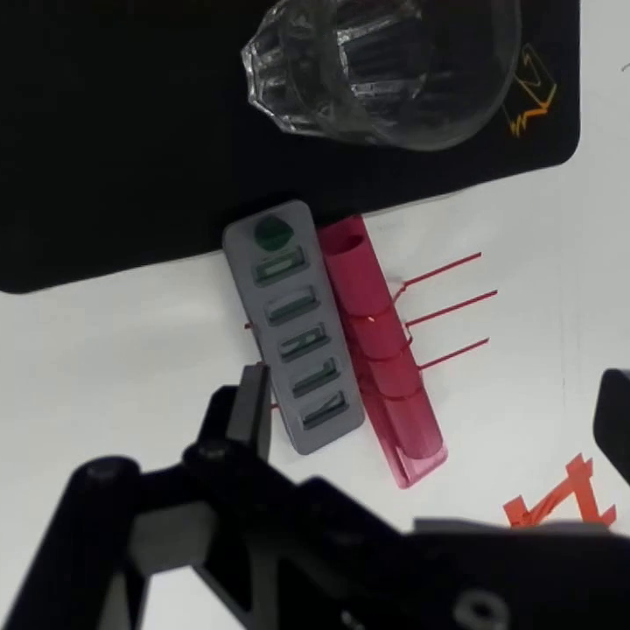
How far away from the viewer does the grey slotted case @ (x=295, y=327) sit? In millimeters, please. 337 millimeters
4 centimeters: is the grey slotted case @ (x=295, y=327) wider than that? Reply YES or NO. YES
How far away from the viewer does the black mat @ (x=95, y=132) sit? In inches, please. 11.0 inches
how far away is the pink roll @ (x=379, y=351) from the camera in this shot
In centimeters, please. 35.0 centimeters
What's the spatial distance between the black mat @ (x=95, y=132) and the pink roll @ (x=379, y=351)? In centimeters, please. 18.9 centimeters
